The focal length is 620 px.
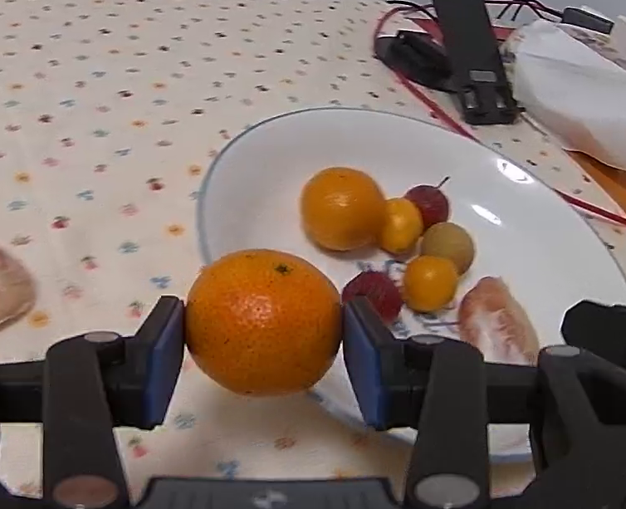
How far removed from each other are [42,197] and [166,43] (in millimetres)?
188

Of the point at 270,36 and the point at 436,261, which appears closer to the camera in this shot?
the point at 436,261

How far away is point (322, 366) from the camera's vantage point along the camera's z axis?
0.152 metres

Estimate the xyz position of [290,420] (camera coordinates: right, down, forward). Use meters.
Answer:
(-0.008, 0.061, 0.221)

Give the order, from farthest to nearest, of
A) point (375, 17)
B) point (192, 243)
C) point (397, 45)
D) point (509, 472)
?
point (375, 17) → point (397, 45) → point (192, 243) → point (509, 472)

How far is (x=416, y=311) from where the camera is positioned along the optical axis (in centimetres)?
27.0

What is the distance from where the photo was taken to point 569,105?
1.443ft

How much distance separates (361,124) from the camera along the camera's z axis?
1.038 feet

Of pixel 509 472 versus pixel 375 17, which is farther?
pixel 375 17

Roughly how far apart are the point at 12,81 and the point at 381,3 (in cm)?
39.7

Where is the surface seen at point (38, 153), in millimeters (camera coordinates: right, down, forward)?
(-137, -48, 285)

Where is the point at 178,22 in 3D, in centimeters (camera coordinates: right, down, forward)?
(-10.1, -17.3, 43.5)

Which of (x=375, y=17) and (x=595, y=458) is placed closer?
(x=595, y=458)

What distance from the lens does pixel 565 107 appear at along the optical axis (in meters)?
0.441

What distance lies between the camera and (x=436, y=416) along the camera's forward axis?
0.084 meters

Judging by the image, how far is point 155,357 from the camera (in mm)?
116

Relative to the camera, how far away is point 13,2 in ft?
1.294

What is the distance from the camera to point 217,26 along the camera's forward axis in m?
0.446

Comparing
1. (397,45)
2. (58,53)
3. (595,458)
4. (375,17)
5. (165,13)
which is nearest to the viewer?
(595,458)

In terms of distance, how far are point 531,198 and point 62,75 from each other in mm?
281

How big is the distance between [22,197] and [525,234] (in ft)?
0.825

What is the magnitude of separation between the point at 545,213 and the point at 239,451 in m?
0.204

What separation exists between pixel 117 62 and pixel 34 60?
5.5 centimetres
